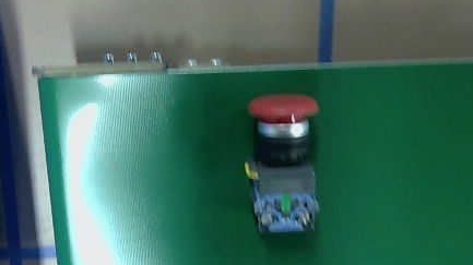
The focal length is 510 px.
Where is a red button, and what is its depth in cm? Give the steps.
Pixel: (278, 107)
Edges: (248, 108), (318, 108)
Apparent span = 318 - 248 = 70 px
Physical span ≈ 4.3 cm
Depth = focal length × physical span / apparent span = 510 × 4.3 / 70 = 31.3 cm
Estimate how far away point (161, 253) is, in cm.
34.2
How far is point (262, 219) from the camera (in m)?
0.32
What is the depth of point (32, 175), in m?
0.40
